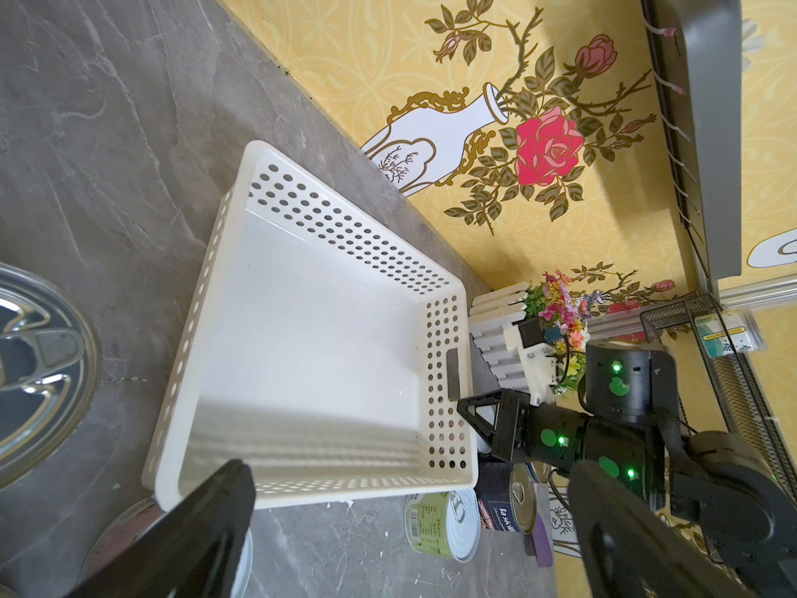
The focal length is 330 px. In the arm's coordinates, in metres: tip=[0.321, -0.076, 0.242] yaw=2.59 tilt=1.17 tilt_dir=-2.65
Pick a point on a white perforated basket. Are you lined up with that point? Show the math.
White perforated basket: at (321, 372)
Going straight down, the gripper lands at: (180, 471)
Error right in the image ≈ 0.138 m
Error up in the image ≈ 0.087 m
Image right, in the arm's axes = (cos(yaw), sin(yaw)) = (cos(2.59), sin(2.59)) = (-0.852, 0.524)
Image up, in the arm's axes = (-sin(yaw), cos(yaw)) = (-0.524, -0.852)
Move = error right * image right + error up * image up = 0.138 * (-0.852, 0.524) + 0.087 * (-0.524, -0.852) = (-0.163, -0.002) m
Goal = tip + move = (0.321, -0.076) + (-0.163, -0.002) = (0.158, -0.078) m
Distance to move = sqrt((-0.163)^2 + (-0.002)^2) = 0.163 m
Lined up (within 0.02 m)? 0.163 >= 0.02, so no
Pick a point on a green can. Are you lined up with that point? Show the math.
Green can: at (444, 528)
Going straight down, the gripper lands at: (180, 471)
Error right in the image ≈ 0.287 m
Error up in the image ≈ -0.057 m
Image right, in the arm's axes = (cos(yaw), sin(yaw)) = (cos(2.59), sin(2.59)) = (-0.852, 0.524)
Image up, in the arm's axes = (-sin(yaw), cos(yaw)) = (-0.524, -0.852)
Move = error right * image right + error up * image up = 0.287 * (-0.852, 0.524) + (-0.057) * (-0.524, -0.852) = (-0.215, 0.199) m
Goal = tip + move = (0.321, -0.076) + (-0.215, 0.199) = (0.106, 0.123) m
Distance to move = sqrt((-0.215)^2 + 0.199^2) = 0.293 m
Lined up (within 0.02 m)? 0.293 >= 0.02, so no
